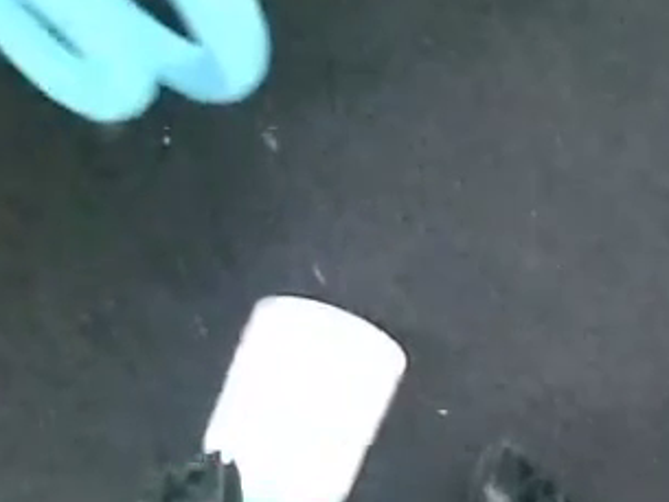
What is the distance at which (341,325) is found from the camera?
5.71 inches

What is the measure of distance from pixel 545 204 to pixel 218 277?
1.86 inches

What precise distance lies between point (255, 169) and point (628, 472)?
0.076m

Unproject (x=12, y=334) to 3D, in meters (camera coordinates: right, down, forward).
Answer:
(-0.048, 0.012, 0.145)

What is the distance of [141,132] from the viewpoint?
0.134 meters

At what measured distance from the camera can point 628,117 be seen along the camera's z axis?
0.444 feet

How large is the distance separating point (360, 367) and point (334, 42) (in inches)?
1.88

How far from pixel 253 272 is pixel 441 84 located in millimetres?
37

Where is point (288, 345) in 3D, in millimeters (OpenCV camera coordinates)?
(-7, 14, 146)

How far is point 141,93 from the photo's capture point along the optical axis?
0.131 m

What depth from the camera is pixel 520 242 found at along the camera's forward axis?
14.2cm

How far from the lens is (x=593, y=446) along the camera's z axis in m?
0.155

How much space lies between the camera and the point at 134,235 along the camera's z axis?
0.140 meters

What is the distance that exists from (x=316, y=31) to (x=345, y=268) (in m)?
0.034

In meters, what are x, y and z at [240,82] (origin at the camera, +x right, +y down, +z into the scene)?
(-0.012, -0.022, 0.131)

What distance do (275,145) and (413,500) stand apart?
63 millimetres

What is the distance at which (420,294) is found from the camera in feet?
0.473

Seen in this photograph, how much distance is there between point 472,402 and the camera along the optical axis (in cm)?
15.2
